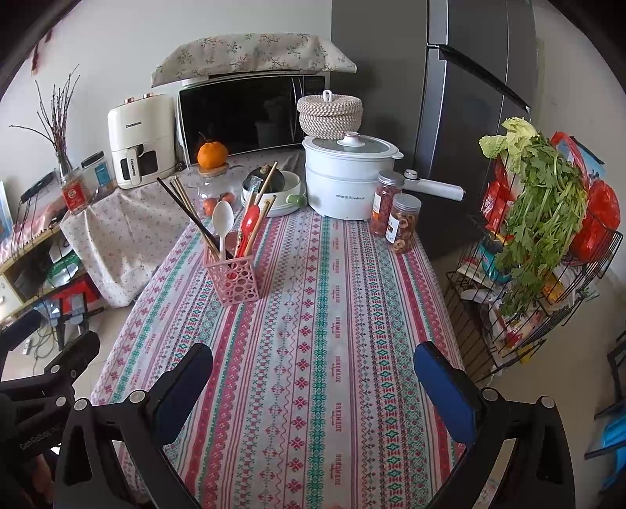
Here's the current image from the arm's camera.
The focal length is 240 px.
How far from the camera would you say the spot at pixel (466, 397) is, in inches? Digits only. 2.5
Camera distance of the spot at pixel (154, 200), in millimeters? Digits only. 635
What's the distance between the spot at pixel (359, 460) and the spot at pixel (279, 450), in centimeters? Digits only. 9.6
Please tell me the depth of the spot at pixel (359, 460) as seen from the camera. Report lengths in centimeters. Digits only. 21.9
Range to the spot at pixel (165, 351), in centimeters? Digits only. 32.3
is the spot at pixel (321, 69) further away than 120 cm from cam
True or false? false
